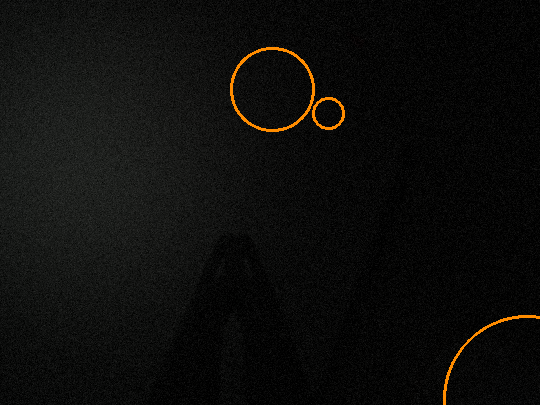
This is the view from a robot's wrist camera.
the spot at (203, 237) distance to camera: 0.69 m.
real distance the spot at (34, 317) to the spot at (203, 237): 0.57 m.
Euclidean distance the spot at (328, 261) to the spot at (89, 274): 0.66 m.
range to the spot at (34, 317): 0.68 m.
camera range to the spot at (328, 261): 0.78 m.
